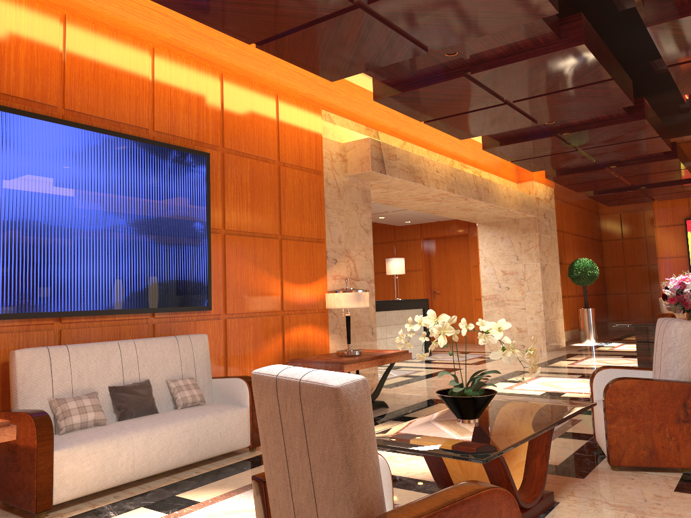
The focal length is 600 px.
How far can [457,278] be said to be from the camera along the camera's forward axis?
49.4 ft

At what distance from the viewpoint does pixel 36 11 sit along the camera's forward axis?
4.40 m

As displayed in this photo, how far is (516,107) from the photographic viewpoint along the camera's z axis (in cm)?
689

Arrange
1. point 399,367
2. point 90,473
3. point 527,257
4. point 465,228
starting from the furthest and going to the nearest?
point 465,228, point 527,257, point 399,367, point 90,473

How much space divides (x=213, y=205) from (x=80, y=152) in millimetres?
1379

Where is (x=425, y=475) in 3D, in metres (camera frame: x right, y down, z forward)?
(0.53, 1.60, 3.98)

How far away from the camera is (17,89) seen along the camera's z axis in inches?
167

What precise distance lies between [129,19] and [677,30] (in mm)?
4569

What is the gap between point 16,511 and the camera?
3549 mm

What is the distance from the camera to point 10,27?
167 inches

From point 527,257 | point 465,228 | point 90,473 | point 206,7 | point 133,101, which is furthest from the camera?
point 465,228

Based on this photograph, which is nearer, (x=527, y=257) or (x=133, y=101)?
(x=133, y=101)

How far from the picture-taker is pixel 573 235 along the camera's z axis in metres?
15.6

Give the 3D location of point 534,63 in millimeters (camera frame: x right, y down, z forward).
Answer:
(1735, -1583, 5500)

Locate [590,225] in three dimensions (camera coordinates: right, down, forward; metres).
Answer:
(7.02, -0.27, 17.11)

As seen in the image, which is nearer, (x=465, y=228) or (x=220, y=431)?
(x=220, y=431)

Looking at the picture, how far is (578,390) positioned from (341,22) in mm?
5161

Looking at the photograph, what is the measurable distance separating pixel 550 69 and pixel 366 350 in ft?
11.6

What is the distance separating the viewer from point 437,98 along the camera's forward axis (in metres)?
6.37

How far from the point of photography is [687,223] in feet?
48.4

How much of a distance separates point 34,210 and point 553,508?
383cm

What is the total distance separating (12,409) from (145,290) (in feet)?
4.50

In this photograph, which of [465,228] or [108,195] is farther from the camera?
[465,228]
